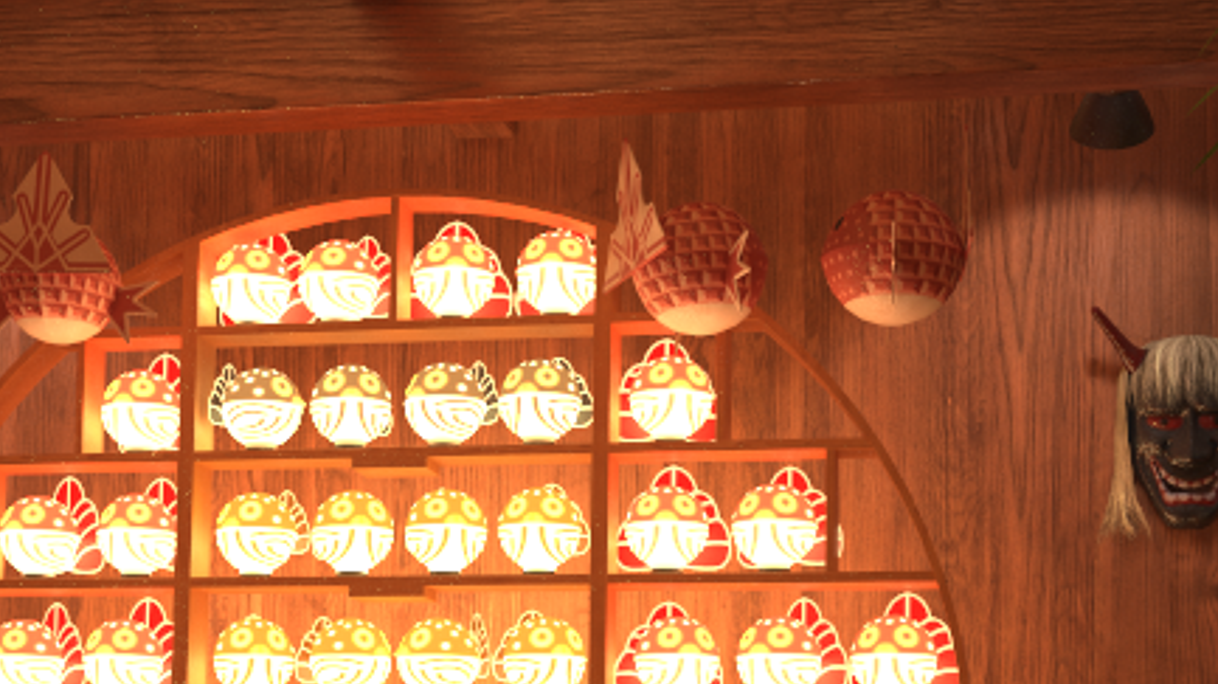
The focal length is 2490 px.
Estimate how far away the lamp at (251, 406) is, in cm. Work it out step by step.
Opposite edges: (209, 406), (306, 406)
Real span ≈ 17.0 cm
Span in the image = 306 − 209 = 97 px
Depth = focal length × real span ÷ span in the image = 2490 × 17.0 ÷ 97 = 436.4 cm
